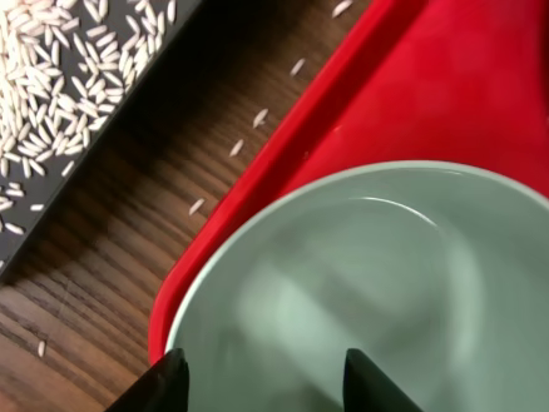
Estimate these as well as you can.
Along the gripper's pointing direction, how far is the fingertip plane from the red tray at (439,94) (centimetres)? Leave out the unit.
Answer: 6.9
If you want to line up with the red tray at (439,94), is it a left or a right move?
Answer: right
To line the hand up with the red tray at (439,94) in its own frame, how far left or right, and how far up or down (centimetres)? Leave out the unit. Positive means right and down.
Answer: (5.7, -5.3)
